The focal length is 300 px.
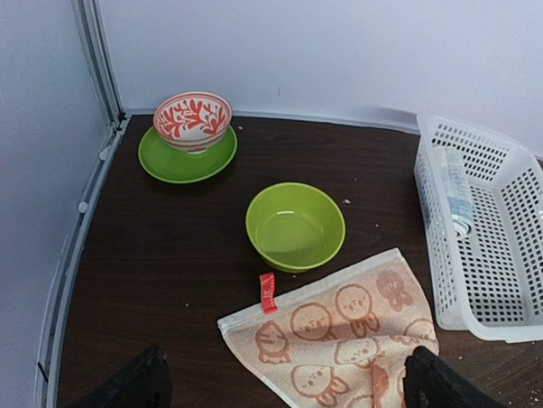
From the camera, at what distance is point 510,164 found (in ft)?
1.410

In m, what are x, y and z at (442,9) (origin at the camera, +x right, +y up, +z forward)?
(0.262, 0.305, 0.354)

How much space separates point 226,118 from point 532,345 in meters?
0.586

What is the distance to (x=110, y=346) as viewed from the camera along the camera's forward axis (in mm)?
281

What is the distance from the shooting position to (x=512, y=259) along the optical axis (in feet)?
1.267

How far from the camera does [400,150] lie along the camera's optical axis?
0.510 meters

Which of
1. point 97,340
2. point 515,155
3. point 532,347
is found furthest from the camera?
point 515,155

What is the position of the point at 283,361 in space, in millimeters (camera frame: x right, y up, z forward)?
(11, -159, 279)

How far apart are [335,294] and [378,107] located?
14.33 inches

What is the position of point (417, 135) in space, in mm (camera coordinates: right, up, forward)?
(286, 136, 541)

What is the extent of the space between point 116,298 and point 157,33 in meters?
0.387

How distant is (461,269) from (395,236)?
0.143 m

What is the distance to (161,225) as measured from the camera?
0.378m

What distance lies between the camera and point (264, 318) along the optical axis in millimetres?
320

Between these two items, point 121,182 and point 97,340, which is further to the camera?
point 121,182

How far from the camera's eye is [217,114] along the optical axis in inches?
17.84

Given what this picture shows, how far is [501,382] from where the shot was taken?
27.9cm

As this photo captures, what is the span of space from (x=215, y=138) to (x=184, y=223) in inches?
4.75

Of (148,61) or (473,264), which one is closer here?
(473,264)

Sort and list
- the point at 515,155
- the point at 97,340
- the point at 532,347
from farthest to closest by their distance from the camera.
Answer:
1. the point at 515,155
2. the point at 532,347
3. the point at 97,340

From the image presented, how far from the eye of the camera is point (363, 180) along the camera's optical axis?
0.458 meters

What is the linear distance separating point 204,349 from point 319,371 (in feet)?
0.415

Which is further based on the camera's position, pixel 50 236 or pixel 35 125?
pixel 50 236
